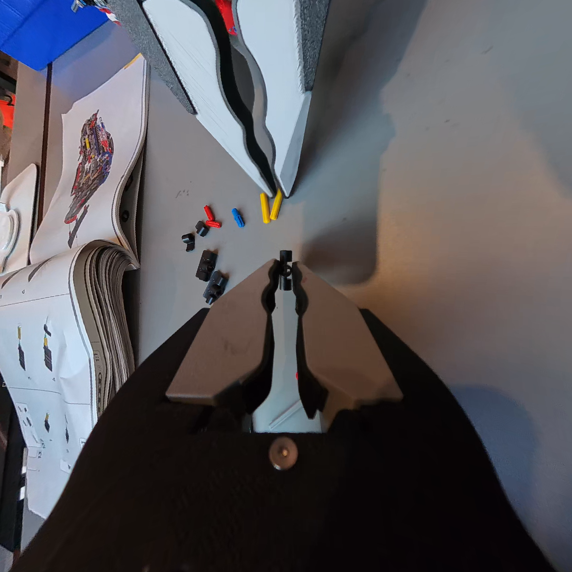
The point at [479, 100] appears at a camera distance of 12 cm.
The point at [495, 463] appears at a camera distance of 11 cm.
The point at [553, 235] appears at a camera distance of 11 cm.
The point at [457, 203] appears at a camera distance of 12 cm.
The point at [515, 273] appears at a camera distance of 11 cm.
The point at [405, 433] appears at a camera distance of 6 cm.
